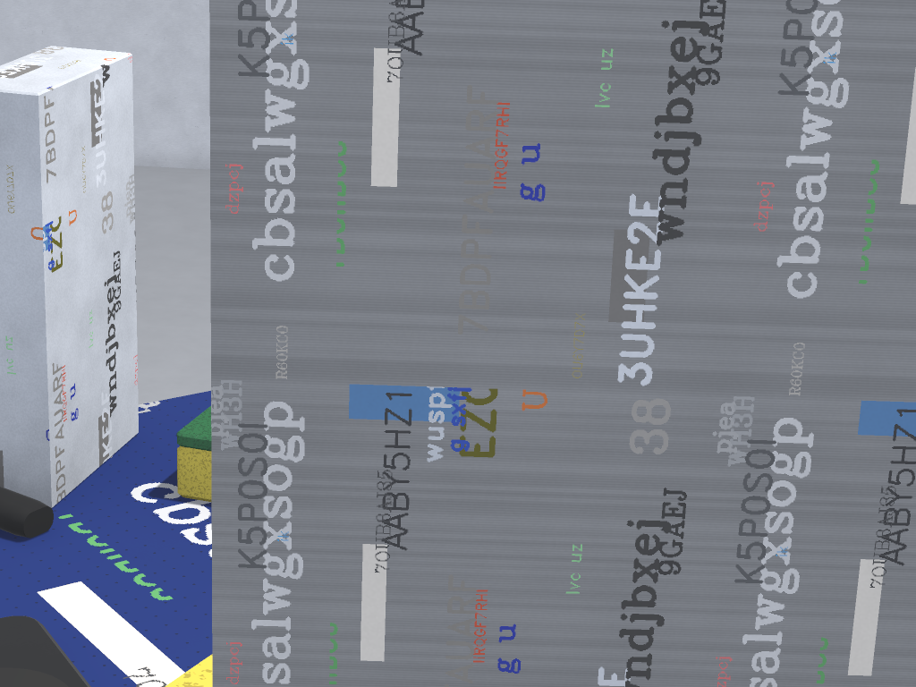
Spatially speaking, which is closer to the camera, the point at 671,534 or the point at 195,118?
the point at 671,534

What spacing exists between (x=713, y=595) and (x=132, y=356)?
0.495 meters

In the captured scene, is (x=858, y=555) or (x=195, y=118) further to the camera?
(x=195, y=118)

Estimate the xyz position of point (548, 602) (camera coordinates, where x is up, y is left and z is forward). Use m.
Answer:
(-0.057, -0.020, 0.440)

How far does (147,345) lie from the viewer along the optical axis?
10.350 ft

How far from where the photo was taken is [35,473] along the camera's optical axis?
0.822 m

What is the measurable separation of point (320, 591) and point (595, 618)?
0.060 metres

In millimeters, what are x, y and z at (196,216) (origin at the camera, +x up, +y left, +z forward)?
(245, 502, 3868)

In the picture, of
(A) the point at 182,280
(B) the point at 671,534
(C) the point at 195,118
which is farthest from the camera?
(C) the point at 195,118

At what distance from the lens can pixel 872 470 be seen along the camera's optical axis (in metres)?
0.430

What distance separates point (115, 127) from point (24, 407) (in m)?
0.124

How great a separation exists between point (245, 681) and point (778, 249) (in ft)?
0.493

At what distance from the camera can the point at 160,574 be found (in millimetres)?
773

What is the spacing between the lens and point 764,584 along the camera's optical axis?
0.439 m

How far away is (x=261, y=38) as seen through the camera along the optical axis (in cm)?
39.9

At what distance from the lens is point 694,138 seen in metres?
0.406

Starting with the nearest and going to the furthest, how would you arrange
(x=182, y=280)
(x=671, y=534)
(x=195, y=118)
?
1. (x=671, y=534)
2. (x=182, y=280)
3. (x=195, y=118)

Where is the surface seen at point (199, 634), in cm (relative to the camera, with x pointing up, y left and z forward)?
(-10.5, 9.3, 72.8)

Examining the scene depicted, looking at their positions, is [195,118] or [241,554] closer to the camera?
[241,554]

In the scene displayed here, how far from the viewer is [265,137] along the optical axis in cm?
40.6

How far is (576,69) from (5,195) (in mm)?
433

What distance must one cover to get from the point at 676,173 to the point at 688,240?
0.014m

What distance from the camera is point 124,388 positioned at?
0.886 metres
